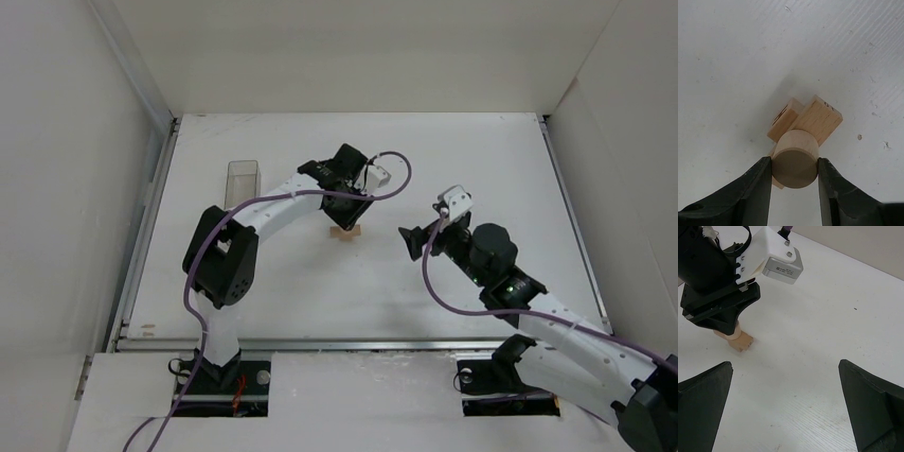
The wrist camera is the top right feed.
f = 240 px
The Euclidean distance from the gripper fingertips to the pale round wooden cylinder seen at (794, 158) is 9 millimetres.
